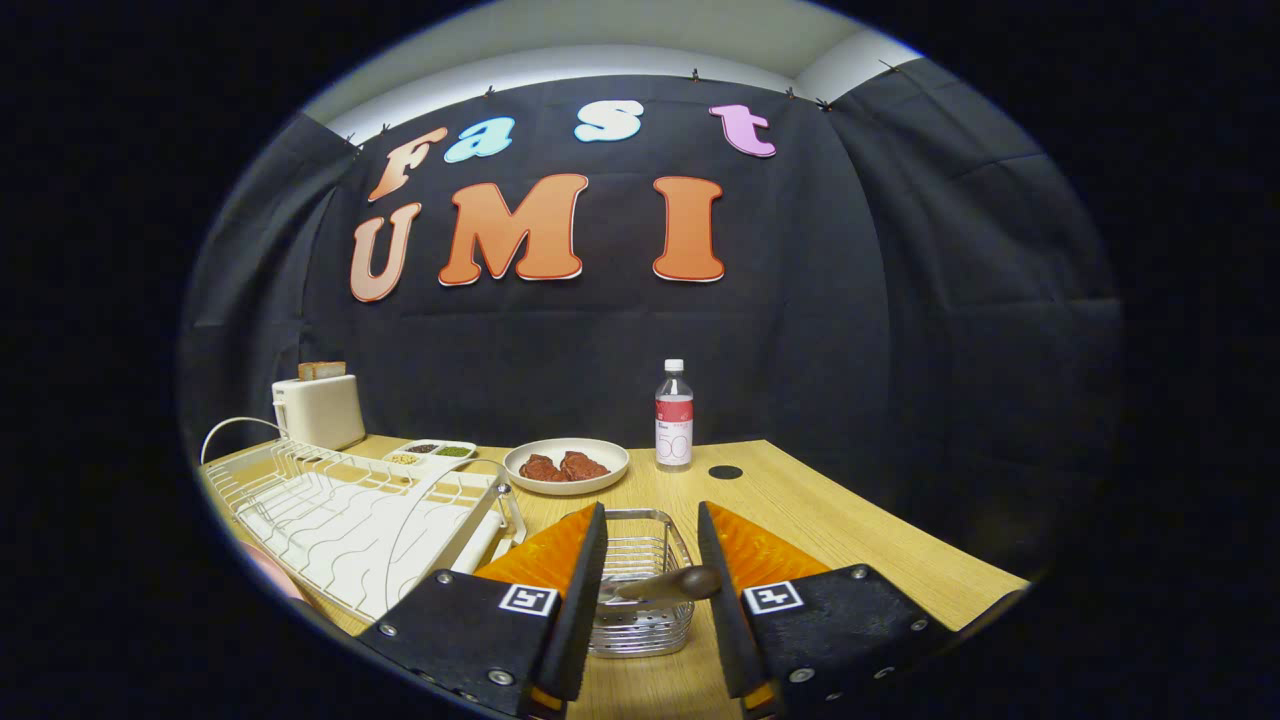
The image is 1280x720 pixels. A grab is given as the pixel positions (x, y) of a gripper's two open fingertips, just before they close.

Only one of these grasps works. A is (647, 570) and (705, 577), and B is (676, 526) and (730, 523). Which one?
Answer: A

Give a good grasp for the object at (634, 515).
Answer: [[642, 573], [696, 539]]

